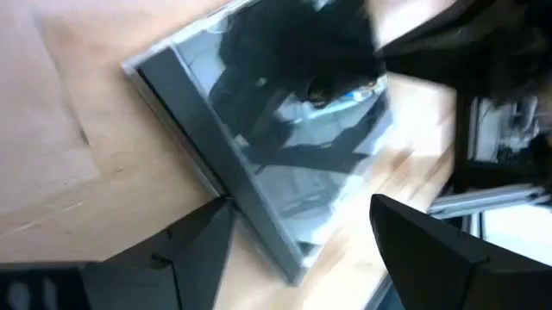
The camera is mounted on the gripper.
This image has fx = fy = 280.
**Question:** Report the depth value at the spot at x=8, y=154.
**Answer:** 7.3 cm

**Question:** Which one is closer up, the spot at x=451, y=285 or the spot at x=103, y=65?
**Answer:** The spot at x=451, y=285

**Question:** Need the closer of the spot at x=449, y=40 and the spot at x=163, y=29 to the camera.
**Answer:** The spot at x=163, y=29

